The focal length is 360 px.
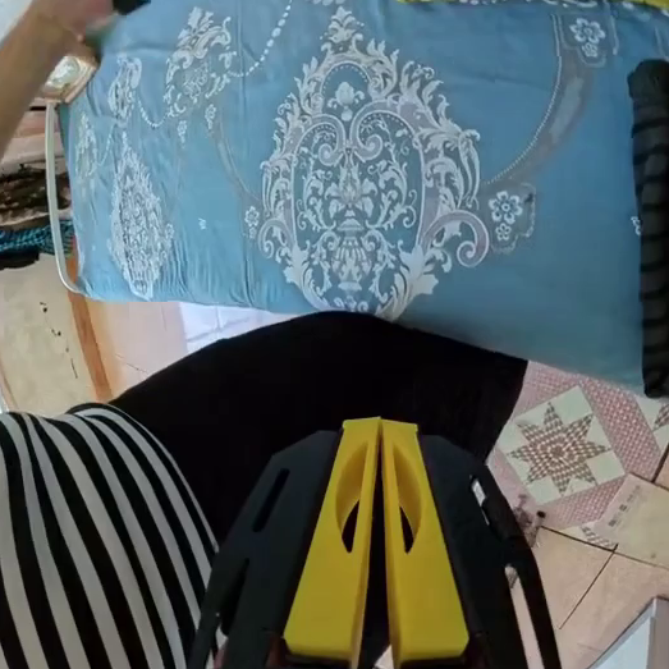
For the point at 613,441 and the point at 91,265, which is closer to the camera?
the point at 613,441

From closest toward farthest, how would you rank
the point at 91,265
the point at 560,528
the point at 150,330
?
the point at 560,528 < the point at 91,265 < the point at 150,330

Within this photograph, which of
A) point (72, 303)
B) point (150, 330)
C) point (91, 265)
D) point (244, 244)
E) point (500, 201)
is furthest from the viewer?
point (72, 303)

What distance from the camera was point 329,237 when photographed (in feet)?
1.699

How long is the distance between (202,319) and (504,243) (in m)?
1.514

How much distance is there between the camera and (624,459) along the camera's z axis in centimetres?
69.9

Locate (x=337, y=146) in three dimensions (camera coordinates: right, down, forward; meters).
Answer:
(-0.001, -0.262, 0.478)

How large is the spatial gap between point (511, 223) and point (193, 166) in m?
0.608

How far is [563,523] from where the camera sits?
0.846 metres

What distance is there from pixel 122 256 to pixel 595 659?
2333 mm

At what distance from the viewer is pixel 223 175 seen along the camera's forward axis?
2.079 feet

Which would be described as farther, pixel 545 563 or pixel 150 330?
pixel 150 330

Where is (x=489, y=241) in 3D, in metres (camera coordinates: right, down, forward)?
(0.167, -0.111, 0.380)

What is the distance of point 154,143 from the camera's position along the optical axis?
0.758m

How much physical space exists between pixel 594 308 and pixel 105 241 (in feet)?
4.123

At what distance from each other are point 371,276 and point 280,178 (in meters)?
0.225

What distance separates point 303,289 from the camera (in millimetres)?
570

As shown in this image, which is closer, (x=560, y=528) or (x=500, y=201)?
(x=500, y=201)

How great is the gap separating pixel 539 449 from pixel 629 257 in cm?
75.7

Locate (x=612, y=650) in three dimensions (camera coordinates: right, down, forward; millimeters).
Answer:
(1062, 1119, 715)

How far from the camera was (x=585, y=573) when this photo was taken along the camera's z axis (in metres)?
0.814

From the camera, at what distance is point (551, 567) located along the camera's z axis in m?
0.894

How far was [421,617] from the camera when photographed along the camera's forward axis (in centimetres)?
5.0
